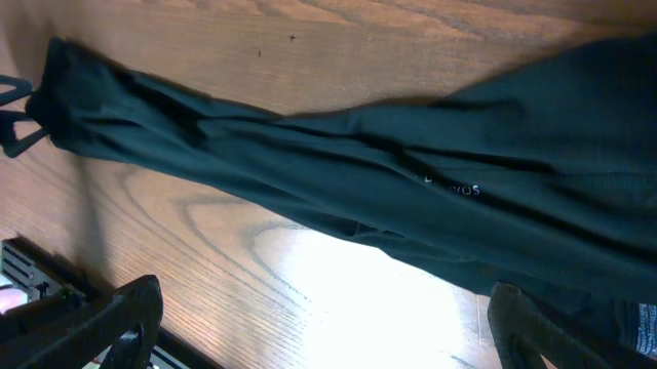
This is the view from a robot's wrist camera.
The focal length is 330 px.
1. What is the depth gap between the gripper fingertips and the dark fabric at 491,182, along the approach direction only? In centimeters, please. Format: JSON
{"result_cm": 13.9}
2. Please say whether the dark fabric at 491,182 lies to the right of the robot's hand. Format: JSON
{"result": true}
